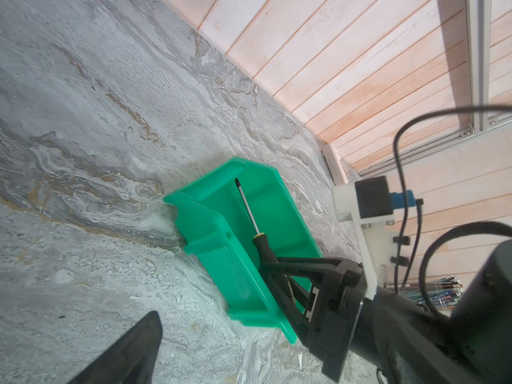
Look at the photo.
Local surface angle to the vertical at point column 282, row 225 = 11°
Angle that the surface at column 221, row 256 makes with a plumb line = 4°
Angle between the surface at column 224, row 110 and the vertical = 90°
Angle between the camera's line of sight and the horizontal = 41°
